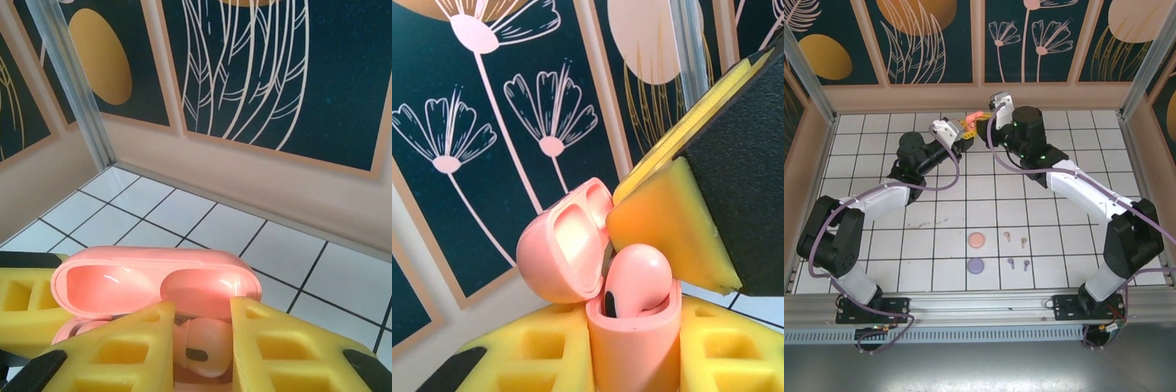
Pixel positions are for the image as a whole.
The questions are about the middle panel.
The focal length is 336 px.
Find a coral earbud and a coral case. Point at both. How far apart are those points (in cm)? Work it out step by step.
Coral earbud: at (638, 278), depth ≈ 7.3 cm
Coral case: at (634, 345), depth ≈ 6.6 cm
Difference across the image ≈ 1.2 cm
Depth difference = 7.3 - 6.6 = 0.7 cm
Total distance = √(difference across the image² + depth difference²) = √(1.2² + 0.7²) = 1.4 cm
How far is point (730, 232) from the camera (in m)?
0.071
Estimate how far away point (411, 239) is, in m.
0.371
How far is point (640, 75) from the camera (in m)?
0.630
